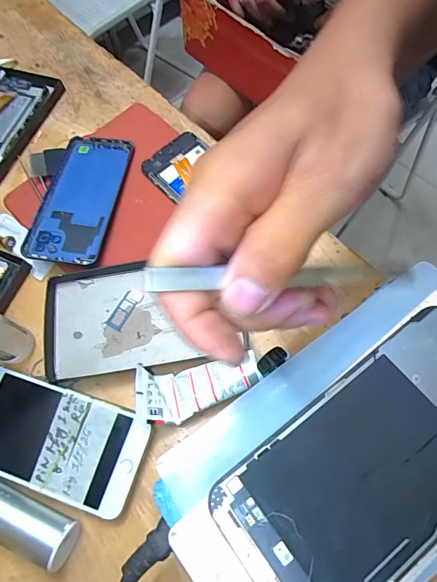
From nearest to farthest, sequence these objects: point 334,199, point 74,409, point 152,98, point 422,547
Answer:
point 334,199 → point 422,547 → point 74,409 → point 152,98

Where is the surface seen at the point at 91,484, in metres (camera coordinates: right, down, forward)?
(-0.097, 0.148, 0.296)

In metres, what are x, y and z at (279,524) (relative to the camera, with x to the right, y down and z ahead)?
(0.027, 0.105, 0.174)

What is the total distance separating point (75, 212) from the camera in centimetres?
39.6

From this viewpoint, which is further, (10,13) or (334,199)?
(10,13)

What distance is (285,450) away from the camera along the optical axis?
0.186m

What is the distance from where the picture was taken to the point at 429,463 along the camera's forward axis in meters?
0.179

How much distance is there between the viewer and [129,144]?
431mm

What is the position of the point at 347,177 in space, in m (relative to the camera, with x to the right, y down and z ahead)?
(0.045, -0.039, 0.134)

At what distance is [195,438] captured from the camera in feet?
0.650

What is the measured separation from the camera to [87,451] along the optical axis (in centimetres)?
30.5

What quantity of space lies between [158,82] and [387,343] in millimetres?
1428

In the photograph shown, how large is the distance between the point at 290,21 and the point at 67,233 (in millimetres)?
535

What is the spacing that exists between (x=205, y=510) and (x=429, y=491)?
10.2 centimetres

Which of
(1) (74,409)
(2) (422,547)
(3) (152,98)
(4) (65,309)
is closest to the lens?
(2) (422,547)

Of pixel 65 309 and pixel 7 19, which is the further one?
pixel 7 19

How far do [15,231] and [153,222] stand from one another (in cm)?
14.4

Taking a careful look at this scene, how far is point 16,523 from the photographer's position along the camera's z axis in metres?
0.276

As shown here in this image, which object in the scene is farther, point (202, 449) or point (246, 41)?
point (246, 41)

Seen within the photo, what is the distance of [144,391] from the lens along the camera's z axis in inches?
12.30

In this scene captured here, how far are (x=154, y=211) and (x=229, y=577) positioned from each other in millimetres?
317

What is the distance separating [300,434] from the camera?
188 mm

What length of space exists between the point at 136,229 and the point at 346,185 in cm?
28.6
